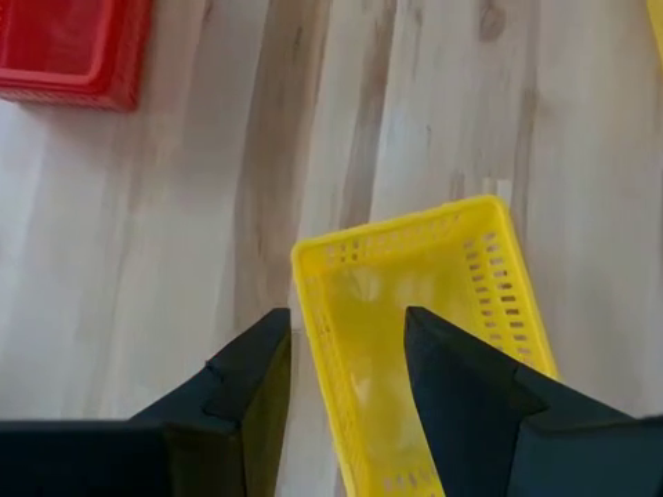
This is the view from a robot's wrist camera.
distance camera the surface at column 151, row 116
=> About 29.9 cm.
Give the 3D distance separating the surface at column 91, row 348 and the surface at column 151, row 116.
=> About 15.9 cm.
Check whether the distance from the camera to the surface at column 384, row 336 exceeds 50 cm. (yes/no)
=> No.
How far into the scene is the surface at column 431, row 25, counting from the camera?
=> About 30.9 cm.
